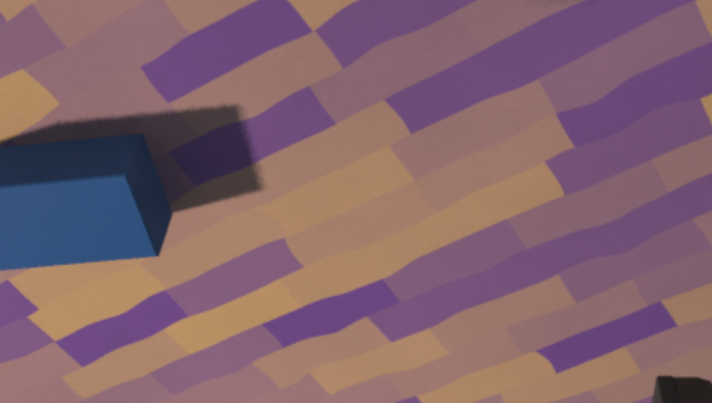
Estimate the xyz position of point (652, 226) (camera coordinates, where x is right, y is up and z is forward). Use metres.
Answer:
(0.059, -0.005, 0.194)

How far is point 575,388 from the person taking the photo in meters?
0.226

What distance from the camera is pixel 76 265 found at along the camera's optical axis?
211 mm

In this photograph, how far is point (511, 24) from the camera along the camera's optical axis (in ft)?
0.551

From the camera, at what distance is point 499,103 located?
17.8cm

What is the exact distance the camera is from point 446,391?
0.752ft

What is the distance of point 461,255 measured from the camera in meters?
0.202

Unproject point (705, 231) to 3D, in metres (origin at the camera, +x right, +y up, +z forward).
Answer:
(0.070, -0.006, 0.194)

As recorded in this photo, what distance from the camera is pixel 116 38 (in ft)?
0.575

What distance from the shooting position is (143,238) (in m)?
0.187

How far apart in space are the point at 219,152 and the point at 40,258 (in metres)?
0.039

